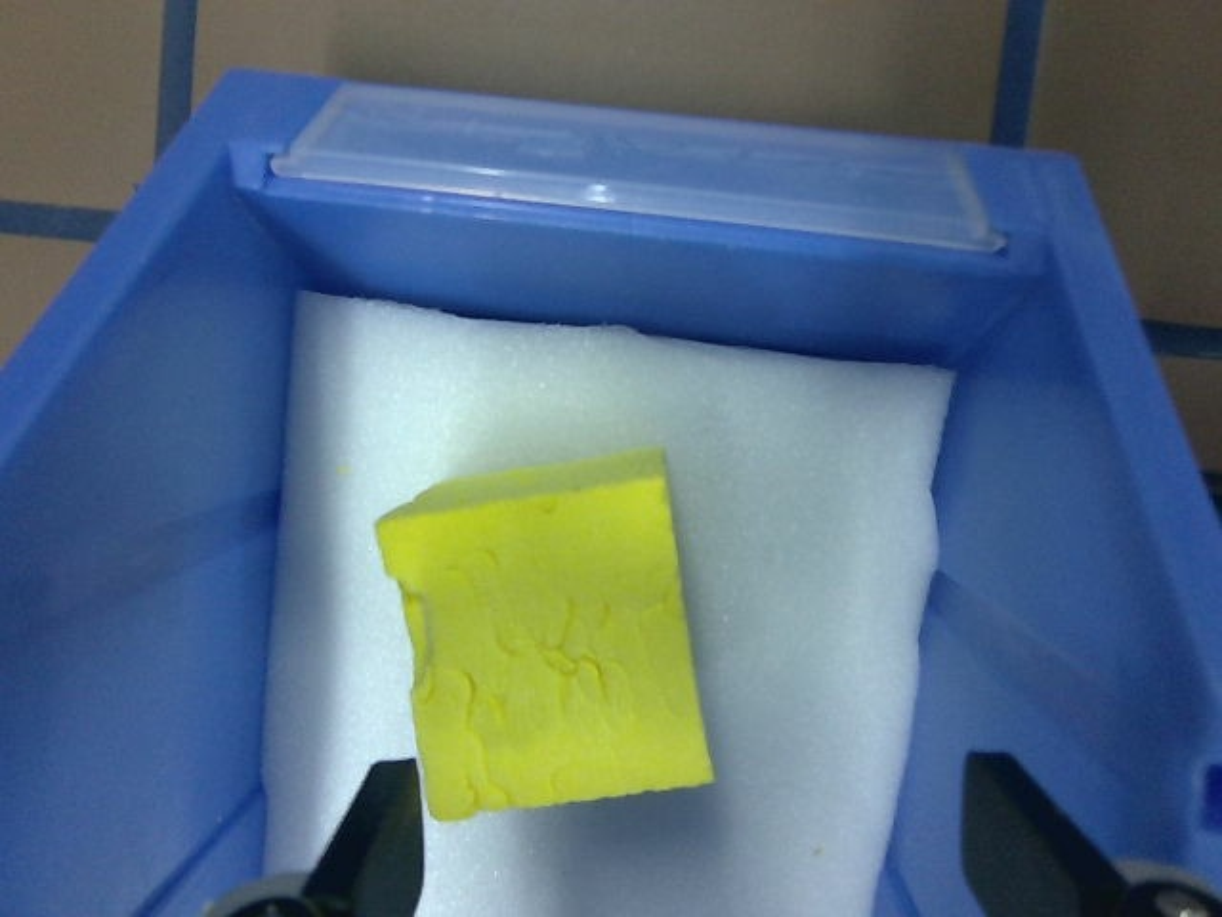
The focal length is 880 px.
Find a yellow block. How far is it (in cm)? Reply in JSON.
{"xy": [556, 629], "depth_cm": 18.5}
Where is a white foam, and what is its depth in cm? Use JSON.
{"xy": [821, 574], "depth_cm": 22.5}
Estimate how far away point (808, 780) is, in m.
0.231
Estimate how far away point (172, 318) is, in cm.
17.6
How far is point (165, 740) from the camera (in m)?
0.190
